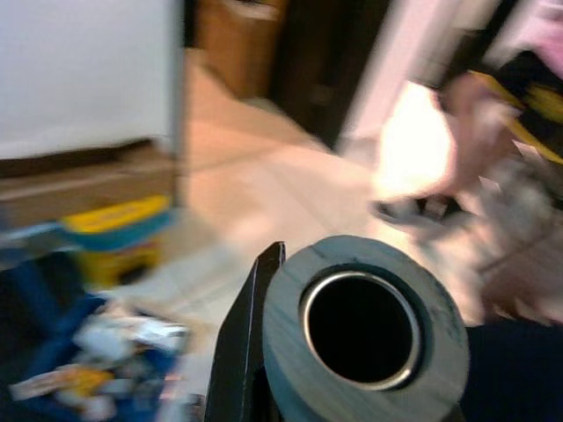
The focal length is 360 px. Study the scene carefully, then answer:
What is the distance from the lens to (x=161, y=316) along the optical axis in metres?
0.950

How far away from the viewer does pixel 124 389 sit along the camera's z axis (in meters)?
0.784

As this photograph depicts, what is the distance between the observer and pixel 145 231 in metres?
0.882

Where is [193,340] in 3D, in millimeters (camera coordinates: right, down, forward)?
(-234, 358, 929)

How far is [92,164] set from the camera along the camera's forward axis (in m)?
0.847

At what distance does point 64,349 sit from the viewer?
2.550ft

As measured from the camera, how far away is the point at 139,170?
850mm

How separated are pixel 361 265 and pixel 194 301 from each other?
1.016 meters

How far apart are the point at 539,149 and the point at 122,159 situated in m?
1.212

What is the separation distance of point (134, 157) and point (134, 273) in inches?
12.99

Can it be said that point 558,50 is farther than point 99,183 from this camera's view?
Yes

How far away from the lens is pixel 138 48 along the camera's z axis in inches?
32.85

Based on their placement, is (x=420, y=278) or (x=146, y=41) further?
(x=146, y=41)

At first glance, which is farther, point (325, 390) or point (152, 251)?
point (152, 251)

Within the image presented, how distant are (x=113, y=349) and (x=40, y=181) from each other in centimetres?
42.0

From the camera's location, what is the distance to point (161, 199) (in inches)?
35.23

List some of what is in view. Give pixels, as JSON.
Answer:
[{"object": "grey tube", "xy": [366, 330]}]

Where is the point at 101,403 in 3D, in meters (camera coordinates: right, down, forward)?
(-0.392, 0.431, 0.759)
